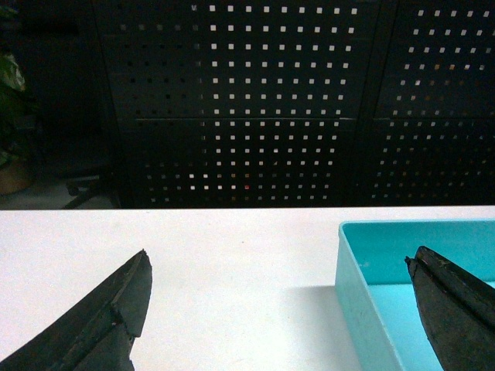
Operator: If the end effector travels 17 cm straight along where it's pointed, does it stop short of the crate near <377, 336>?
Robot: no
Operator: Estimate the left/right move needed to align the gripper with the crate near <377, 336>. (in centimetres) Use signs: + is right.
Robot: +9.4
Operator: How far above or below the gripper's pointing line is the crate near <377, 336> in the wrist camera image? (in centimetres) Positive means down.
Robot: +16.6
